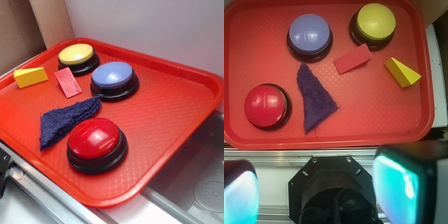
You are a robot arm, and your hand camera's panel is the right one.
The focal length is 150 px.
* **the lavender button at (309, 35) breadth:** 73 mm
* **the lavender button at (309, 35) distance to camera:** 260 mm
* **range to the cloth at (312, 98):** 280 mm
